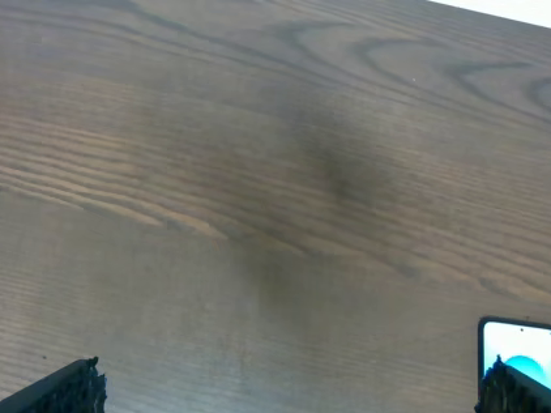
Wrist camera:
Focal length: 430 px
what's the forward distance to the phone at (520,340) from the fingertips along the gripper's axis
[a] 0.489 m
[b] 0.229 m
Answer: [b]
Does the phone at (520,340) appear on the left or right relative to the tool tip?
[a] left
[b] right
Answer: [b]
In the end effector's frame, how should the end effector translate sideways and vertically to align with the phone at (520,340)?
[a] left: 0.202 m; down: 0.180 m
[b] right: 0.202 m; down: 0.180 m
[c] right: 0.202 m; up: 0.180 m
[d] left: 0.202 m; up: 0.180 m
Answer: [b]
